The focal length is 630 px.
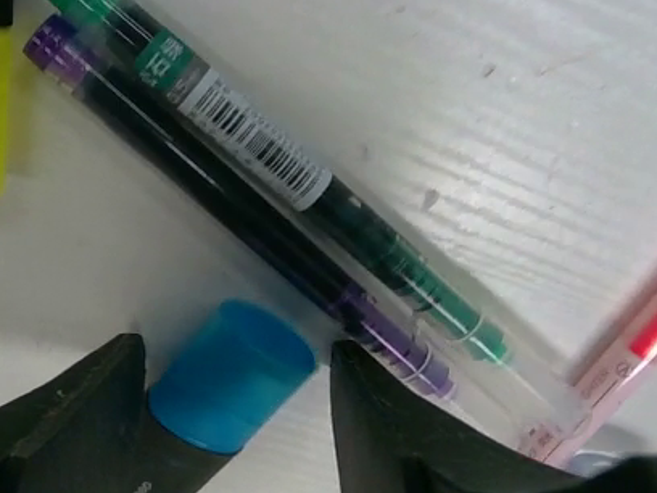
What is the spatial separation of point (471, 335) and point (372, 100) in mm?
59

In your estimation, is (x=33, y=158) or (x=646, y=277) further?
(x=646, y=277)

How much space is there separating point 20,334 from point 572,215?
0.413 ft

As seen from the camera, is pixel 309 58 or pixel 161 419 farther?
pixel 161 419

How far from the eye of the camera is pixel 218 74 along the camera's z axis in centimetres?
11.4

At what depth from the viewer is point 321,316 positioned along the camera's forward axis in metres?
0.144

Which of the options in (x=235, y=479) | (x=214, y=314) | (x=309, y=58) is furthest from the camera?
(x=235, y=479)

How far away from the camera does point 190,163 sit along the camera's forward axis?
11.5 cm

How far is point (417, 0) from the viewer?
0.371 feet

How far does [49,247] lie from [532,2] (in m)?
0.105

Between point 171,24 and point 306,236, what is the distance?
0.047 m

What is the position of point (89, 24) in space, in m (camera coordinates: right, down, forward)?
(-0.040, -0.037, 0.104)

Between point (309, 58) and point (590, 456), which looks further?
point (590, 456)

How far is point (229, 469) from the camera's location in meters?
0.167

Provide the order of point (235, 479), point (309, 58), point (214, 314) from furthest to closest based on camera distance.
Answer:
point (235, 479) → point (214, 314) → point (309, 58)

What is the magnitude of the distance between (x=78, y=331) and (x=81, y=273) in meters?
0.016

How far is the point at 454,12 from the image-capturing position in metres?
0.115

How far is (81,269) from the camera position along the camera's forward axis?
13.4cm

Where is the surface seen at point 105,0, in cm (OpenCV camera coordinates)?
(-3.7, -4.1, 10.4)

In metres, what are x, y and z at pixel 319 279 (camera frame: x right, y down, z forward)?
(-0.002, 0.007, 0.130)

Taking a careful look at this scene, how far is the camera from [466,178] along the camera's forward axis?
0.130 meters

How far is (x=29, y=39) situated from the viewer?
0.340 feet
